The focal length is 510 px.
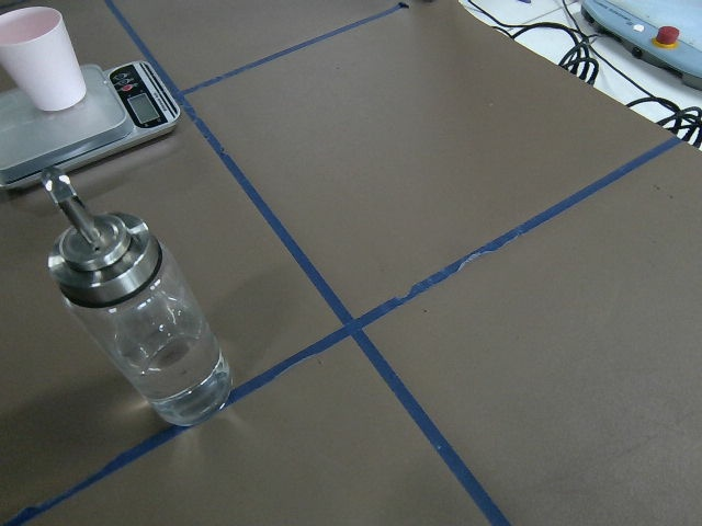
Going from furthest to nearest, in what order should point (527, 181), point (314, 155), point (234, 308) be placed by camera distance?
1. point (314, 155)
2. point (527, 181)
3. point (234, 308)

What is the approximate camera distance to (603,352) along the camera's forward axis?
0.385 metres

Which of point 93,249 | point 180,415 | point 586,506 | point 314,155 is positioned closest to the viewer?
point 93,249

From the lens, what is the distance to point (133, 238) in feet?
0.843

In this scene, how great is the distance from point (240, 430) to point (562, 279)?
28.5cm

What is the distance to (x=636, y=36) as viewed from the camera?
0.773 m

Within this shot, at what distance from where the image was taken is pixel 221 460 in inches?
13.83

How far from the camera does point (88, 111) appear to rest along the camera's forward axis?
54.7 cm

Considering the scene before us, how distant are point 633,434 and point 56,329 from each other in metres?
0.451

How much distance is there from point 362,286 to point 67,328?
0.249 meters

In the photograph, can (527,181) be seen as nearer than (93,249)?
No

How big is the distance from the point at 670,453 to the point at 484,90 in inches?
16.49

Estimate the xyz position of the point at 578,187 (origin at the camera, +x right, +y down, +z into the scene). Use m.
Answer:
(0.219, -0.071, 0.490)

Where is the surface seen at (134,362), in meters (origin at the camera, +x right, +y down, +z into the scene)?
(-0.126, 0.058, 0.293)

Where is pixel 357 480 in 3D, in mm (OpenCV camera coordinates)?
(3, 147, 339)

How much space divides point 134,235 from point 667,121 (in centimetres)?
58.6

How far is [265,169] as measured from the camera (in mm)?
530

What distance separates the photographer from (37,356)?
1.340 ft

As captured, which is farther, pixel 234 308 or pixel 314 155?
pixel 314 155

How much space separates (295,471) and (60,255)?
20.3 cm

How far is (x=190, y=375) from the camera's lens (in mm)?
325

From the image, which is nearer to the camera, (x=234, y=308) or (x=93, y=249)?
(x=93, y=249)

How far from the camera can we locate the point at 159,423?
1.213ft
